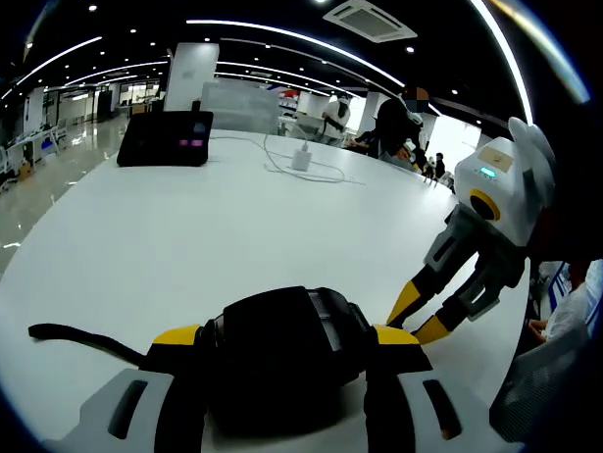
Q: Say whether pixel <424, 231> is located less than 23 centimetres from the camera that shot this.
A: no
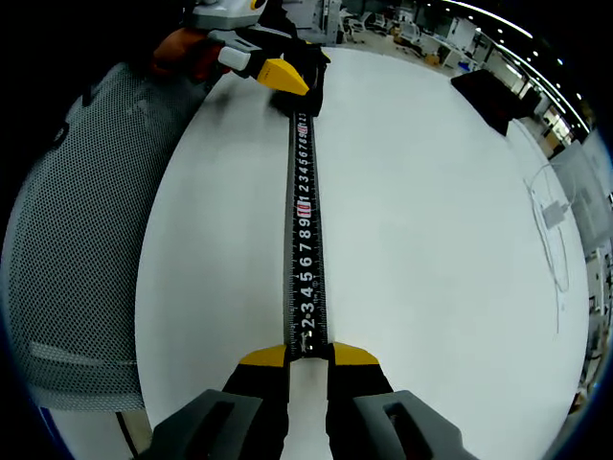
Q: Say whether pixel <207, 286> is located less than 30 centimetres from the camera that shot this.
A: yes
